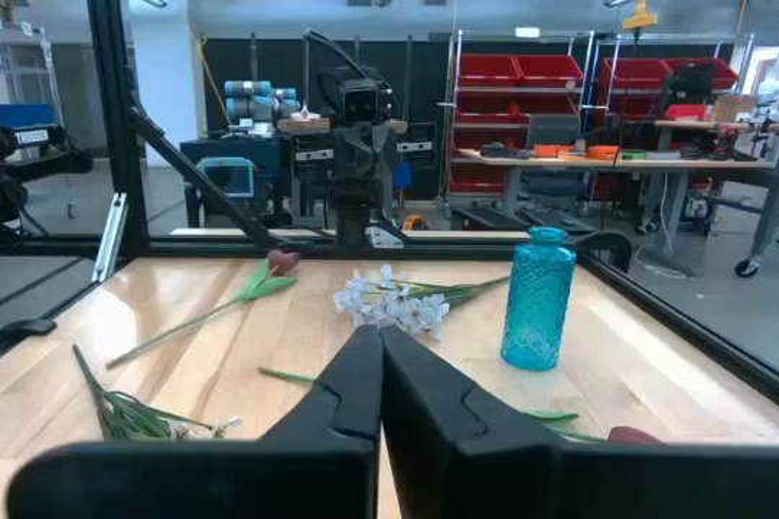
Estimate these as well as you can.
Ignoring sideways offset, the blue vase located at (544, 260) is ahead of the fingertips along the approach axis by 295 mm.
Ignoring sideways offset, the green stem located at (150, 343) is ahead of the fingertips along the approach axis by 334 mm.
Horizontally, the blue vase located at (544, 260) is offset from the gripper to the right.
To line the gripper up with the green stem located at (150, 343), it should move 209 mm to the left and 199 mm down.
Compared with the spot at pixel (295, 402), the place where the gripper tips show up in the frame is higher.
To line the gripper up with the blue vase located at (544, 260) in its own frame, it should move 175 mm to the right and 90 mm down.
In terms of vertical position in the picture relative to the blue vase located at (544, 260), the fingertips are further down.
